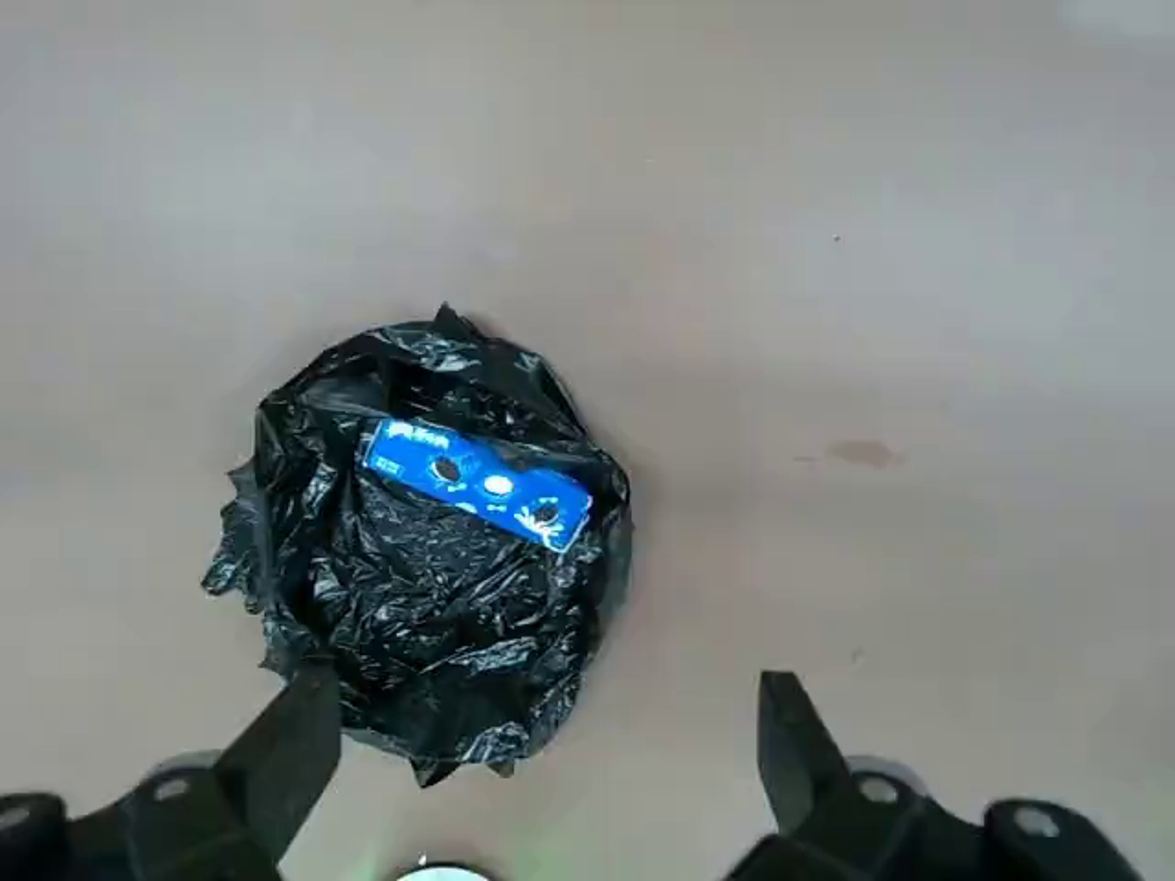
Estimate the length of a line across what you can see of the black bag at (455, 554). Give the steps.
Actual size ≈ 34.0 cm
Edge pixels: (263, 398), (588, 662)
Apparent size = √((588 - 263)² + (662 - 398)²) = 419 px
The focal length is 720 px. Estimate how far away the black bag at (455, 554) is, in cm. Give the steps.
Depth = focal length × actual size / apparent size = 720 × 34.0 / 419 = 58.4 cm
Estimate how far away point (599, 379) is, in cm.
61.2
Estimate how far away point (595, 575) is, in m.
0.605
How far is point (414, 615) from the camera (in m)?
0.636
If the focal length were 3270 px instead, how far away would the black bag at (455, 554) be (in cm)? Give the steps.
Depth = focal length × actual size / apparent size = 3270 × 34.0 / 419 = 265.3 cm
